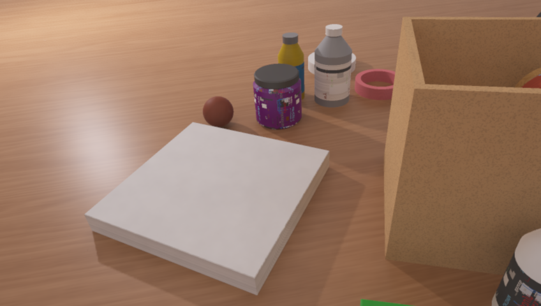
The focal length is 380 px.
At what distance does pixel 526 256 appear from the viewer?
0.328 meters

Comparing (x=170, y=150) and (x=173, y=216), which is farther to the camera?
(x=170, y=150)

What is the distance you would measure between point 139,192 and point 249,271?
0.210m

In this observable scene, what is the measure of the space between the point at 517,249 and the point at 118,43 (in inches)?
44.71

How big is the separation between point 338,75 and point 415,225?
37.5 centimetres

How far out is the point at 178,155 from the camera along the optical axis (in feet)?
1.936

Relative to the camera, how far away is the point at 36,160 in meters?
0.662

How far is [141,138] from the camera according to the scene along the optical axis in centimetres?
69.9

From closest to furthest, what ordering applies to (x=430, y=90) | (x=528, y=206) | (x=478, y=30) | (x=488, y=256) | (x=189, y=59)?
(x=430, y=90)
(x=528, y=206)
(x=488, y=256)
(x=478, y=30)
(x=189, y=59)

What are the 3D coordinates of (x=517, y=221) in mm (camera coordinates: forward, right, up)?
(373, 242, -67)

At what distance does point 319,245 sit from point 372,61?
1.924ft

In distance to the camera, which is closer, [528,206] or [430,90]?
[430,90]

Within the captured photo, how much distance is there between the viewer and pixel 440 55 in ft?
1.583

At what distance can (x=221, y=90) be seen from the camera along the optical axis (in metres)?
0.840

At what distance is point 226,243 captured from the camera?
17.34 inches

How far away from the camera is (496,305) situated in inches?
14.95

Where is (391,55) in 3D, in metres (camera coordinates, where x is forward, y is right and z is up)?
(0.938, 0.298, 0.241)
